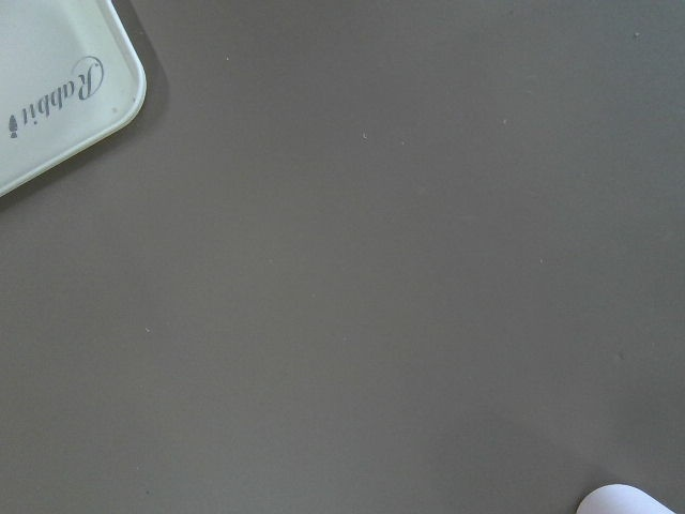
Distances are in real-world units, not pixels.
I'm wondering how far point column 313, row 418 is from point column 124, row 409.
14.1 cm
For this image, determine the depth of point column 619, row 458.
33.5 cm
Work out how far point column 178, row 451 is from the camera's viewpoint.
36.5 cm
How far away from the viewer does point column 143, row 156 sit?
36.0 cm
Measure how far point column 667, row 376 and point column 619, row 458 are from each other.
6.4 cm
